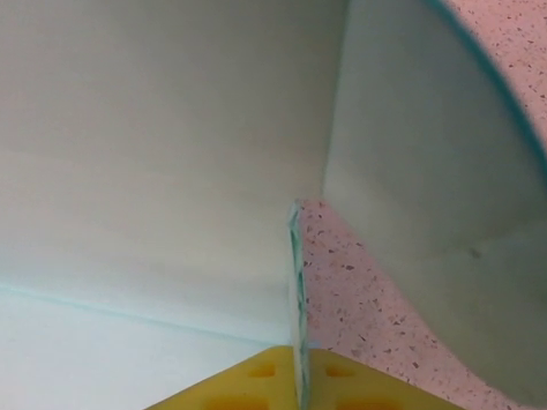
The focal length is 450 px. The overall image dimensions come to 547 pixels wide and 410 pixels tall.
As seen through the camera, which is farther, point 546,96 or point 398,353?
point 546,96

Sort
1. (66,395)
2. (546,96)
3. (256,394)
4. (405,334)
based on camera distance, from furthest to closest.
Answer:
(546,96), (405,334), (66,395), (256,394)

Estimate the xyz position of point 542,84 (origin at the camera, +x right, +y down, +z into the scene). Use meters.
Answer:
(0.160, -0.071, 0.259)

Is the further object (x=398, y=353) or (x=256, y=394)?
(x=398, y=353)

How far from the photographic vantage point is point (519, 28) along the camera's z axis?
0.273m

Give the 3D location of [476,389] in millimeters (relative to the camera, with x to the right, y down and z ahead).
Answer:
(91, 83, 198)

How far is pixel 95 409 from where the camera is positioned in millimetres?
183

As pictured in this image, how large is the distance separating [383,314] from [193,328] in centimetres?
8.7

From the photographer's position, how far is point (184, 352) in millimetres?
189

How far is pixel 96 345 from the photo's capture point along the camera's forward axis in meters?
0.191

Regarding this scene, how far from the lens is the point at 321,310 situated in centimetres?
20.8

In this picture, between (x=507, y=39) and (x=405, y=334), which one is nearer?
(x=405, y=334)

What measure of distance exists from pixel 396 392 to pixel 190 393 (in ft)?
0.108

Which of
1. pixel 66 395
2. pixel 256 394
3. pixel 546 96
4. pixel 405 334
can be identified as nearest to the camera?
pixel 256 394

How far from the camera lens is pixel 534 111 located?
25.2 cm

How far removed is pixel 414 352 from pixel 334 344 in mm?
37

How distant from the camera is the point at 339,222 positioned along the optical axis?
0.223m

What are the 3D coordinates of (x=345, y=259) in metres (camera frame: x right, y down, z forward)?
(0.035, 0.026, 0.217)

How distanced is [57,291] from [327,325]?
0.117m

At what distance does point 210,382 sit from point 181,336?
0.396 ft

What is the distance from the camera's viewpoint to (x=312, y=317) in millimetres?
207

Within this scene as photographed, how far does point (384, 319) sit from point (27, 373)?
0.154 m

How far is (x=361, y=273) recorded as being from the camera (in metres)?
0.215
